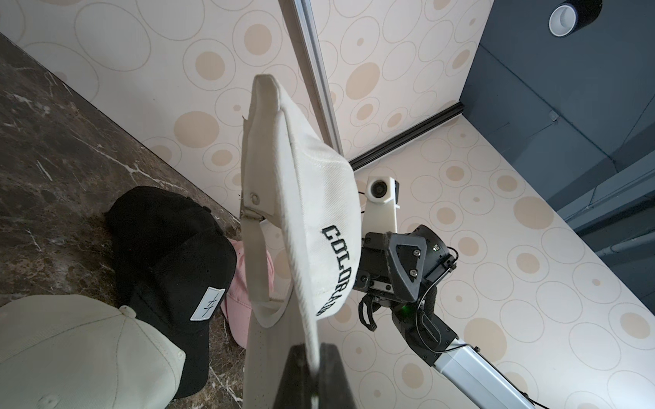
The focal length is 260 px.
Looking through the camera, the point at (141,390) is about 19 cm away.
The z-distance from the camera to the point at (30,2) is 35 cm.
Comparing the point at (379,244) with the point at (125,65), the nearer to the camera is the point at (379,244).
